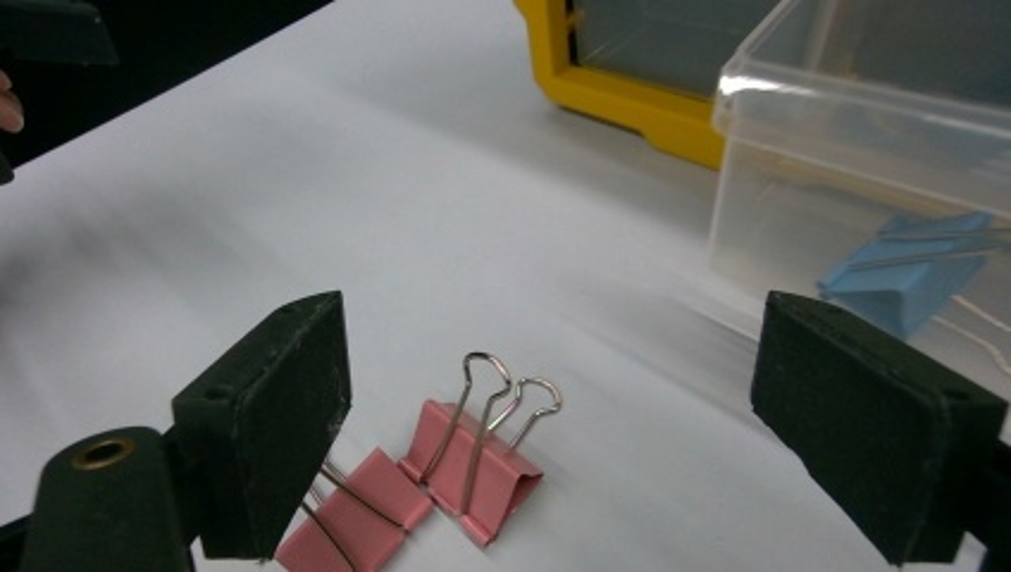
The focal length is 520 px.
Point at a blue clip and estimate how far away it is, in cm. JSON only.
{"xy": [912, 280], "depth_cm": 13.3}
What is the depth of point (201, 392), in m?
0.061
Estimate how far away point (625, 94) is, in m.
0.255
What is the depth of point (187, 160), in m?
0.335
